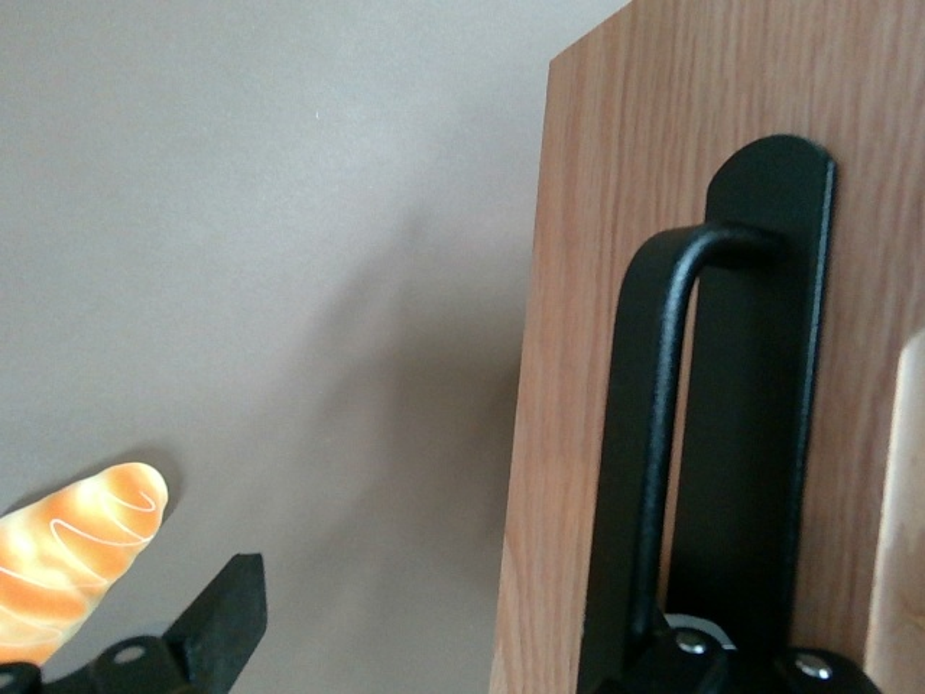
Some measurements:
Measured only along the gripper's pointing direction, how far away from the fingertips is the small orange bread roll? Give it in inches. Roughly is fine.
Answer:
4 inches.
What's the left-right and up-down distance between where the gripper is pointing and the small orange bread roll? Give it in inches. Roughly is fine.
Answer:
7 inches left; 2 inches down.
